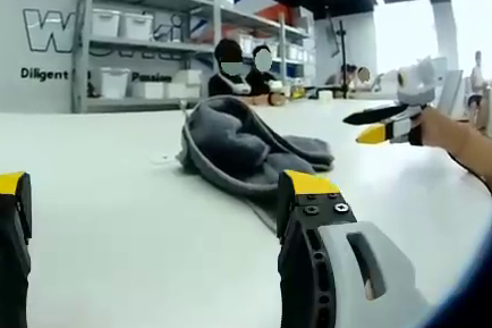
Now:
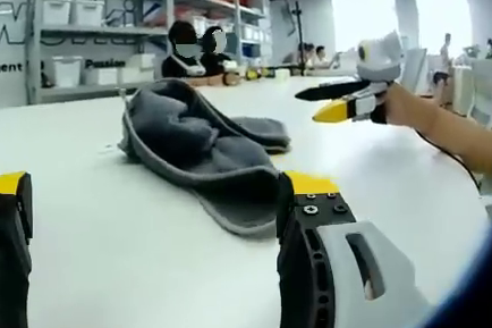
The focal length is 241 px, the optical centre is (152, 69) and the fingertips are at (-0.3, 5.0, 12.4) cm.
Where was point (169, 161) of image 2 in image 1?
[227, 172]
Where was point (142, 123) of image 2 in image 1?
[201, 136]
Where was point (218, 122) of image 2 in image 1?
[269, 139]
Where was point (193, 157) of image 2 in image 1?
[247, 170]
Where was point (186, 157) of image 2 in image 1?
[241, 169]
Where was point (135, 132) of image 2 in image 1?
[195, 144]
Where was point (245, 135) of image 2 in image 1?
[294, 152]
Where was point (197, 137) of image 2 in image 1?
[254, 153]
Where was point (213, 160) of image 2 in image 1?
[265, 174]
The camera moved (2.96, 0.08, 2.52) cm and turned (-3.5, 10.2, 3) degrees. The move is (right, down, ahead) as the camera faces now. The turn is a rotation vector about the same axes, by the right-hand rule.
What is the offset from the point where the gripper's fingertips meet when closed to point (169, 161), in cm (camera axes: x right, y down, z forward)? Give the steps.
Same point in image 1: (227, 172)
Lens distortion: too large to triangulate
Estimated depth ~ 30.4 cm
Right of the camera ~ 2.3 cm
Down from the camera ~ 12.2 cm
Offset = (right, down, depth) - fingertips = (2.3, 12.2, 30.4) - (-0.3, 5.0, 12.4) = (2.6, 7.2, 18.0) cm
If I closed now, would that point be between the fingertips? no
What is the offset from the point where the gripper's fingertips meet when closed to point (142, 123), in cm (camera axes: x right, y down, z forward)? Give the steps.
Same point in image 1: (201, 136)
Lens distortion: too large to triangulate
Estimated depth ~ 33.2 cm
Right of the camera = (x - centre x) * depth / focal length = (142 - 152) * 33.2 / 241 = -1.4 cm
Down from the camera = (y - centre y) * depth / focal length = (123 - 69) * 33.2 / 241 = 7.4 cm
Offset = (right, down, depth) - fingertips = (-1.4, 7.4, 33.2) - (-0.3, 5.0, 12.4) = (-1.1, 2.4, 20.8) cm
If I closed now, would that point be between the fingertips? no
